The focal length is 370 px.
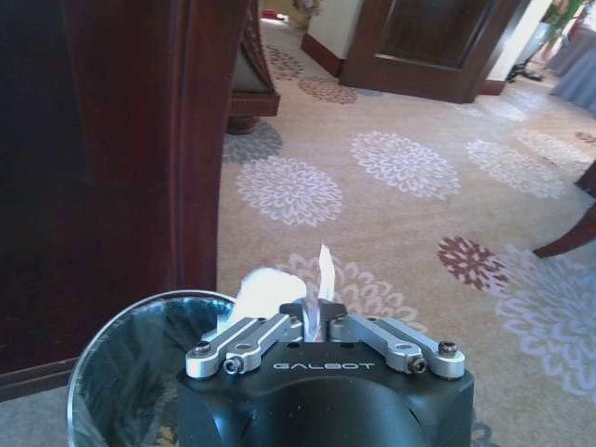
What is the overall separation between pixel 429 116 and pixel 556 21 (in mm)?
1451

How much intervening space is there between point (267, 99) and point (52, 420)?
99.4 centimetres

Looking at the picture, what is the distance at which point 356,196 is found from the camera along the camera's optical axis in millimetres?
1162

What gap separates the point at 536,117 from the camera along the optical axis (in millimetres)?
2299

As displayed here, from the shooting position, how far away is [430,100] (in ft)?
6.67

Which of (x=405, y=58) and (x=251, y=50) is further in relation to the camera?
(x=405, y=58)

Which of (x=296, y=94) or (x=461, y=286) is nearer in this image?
(x=461, y=286)

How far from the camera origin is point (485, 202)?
4.397 feet

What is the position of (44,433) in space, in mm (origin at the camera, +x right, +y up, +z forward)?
(-367, -304, 521)

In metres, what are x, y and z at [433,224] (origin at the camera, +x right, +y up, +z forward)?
(0.422, -0.004, 1.150)

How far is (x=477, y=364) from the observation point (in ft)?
2.62

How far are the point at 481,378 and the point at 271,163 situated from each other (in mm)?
816

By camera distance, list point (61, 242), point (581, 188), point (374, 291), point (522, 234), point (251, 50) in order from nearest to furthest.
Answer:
point (61, 242)
point (374, 291)
point (251, 50)
point (522, 234)
point (581, 188)

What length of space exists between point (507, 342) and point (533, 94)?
254.0cm

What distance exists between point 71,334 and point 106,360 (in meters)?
0.21

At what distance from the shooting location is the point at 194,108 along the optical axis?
1.397ft

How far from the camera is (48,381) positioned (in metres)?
0.55

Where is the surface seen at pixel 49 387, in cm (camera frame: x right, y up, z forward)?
(-38.6, -25.4, 55.7)

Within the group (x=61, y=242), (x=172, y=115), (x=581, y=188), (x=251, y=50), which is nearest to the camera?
(x=172, y=115)

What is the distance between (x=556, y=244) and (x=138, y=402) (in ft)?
3.91

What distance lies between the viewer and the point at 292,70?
187.1 cm

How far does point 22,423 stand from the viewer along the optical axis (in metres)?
0.52

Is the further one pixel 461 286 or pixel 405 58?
pixel 405 58
